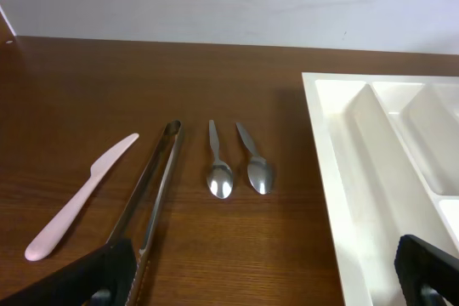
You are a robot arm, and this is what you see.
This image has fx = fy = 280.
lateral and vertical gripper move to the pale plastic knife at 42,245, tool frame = 19.5 centimeters to the left and 10.4 centimeters down.
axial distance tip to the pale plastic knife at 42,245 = 10.7 centimeters.
